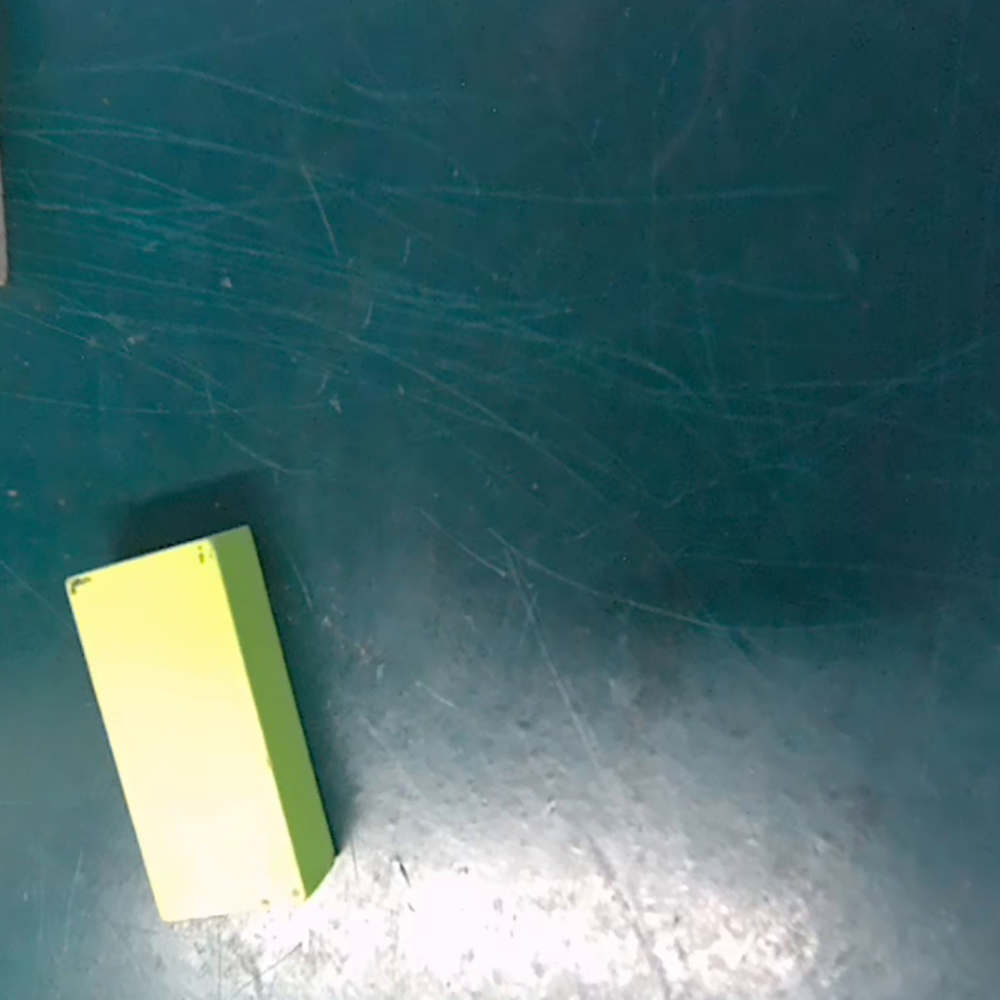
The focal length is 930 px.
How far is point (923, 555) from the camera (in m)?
0.14
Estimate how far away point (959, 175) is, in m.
0.13
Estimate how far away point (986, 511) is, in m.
0.13
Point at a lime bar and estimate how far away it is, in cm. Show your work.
Pixel: (172, 612)
Opposite edges: (157, 554), (253, 908)
Span in pixels = √((253 − 157)² + (908 − 554)²) = 367 px
True span ≈ 5.9 cm
Depth = focal length × true span / span in pixels = 930 × 5.9 / 367 = 15.0 cm
